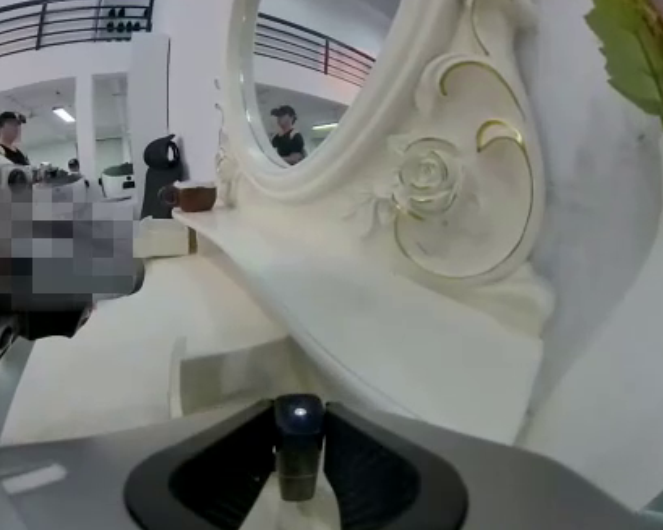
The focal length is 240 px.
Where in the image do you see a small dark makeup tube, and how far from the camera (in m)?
(295,441), 0.092 m

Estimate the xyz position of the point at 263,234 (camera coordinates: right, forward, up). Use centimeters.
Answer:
(-10.6, 37.4, 5.0)

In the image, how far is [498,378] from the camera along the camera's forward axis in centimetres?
12.1

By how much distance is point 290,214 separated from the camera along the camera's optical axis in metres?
0.374

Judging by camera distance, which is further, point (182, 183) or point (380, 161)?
point (182, 183)

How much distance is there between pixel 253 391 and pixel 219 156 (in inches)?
22.41

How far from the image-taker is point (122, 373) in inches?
7.24

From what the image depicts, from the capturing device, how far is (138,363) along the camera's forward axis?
0.662 feet

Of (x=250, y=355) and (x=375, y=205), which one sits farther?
(x=375, y=205)

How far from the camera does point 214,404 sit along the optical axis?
0.161m

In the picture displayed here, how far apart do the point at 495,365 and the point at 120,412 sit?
0.293 meters

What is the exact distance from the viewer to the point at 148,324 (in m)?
0.264

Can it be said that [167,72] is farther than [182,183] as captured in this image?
Yes

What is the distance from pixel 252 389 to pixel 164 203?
515mm

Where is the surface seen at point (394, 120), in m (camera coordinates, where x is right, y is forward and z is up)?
(0.061, 0.212, 0.135)

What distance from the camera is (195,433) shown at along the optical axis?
61mm

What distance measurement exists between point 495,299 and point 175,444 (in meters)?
0.217

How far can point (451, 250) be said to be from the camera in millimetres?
199
